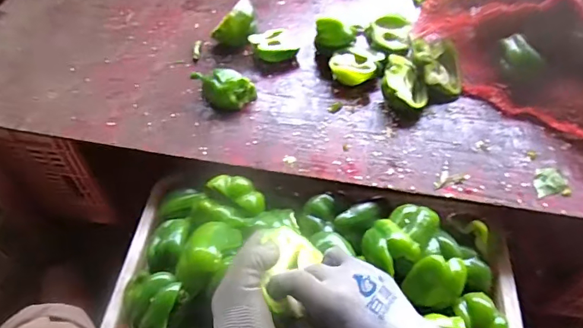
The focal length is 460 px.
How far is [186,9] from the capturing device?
0.889 meters

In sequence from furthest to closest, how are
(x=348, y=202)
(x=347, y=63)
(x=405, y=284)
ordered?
(x=347, y=63) > (x=348, y=202) > (x=405, y=284)

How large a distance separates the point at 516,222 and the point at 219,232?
62.0cm

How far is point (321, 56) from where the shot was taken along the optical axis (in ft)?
2.515

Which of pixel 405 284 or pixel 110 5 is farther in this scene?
pixel 110 5

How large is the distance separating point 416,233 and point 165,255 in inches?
12.44

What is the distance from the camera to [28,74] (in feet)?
2.542

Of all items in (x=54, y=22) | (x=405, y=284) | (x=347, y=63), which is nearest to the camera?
(x=405, y=284)

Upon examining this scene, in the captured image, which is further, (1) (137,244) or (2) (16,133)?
(2) (16,133)

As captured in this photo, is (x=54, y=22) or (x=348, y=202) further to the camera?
(x=54, y=22)

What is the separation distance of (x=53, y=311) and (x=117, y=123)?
29.2 cm

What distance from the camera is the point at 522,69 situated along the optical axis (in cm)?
67.2

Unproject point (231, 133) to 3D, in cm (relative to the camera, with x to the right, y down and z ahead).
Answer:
(-8.9, -4.6, 67.9)

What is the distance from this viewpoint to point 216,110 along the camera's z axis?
2.344ft

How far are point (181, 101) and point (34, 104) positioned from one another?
0.236 metres

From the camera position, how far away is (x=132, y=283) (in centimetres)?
60.6

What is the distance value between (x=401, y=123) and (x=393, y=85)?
0.188 ft

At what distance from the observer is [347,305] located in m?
0.332

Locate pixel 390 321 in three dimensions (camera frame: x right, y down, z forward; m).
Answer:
(0.072, 0.115, 0.331)

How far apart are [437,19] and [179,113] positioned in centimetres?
43.2

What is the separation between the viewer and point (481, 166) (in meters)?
0.617

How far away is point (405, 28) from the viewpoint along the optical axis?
29.50 inches

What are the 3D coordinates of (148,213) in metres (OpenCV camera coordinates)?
(-0.211, 0.072, 0.672)
